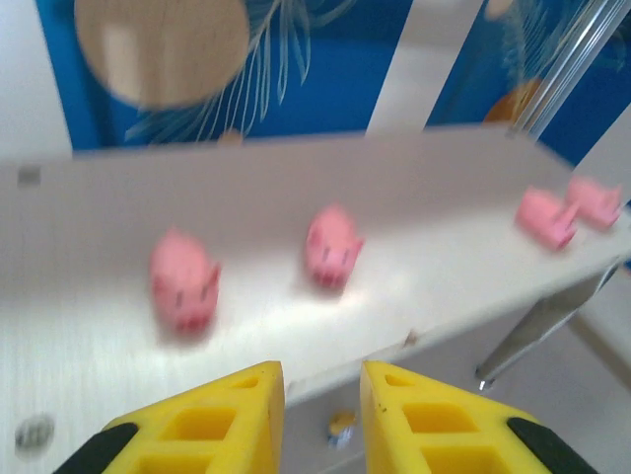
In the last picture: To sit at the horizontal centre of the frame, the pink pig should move right.
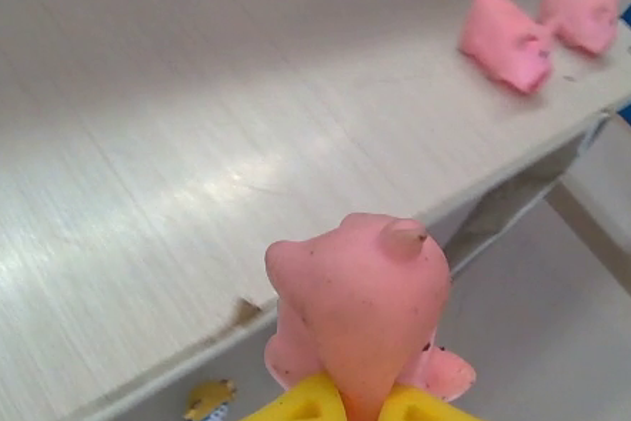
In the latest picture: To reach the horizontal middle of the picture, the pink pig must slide left.
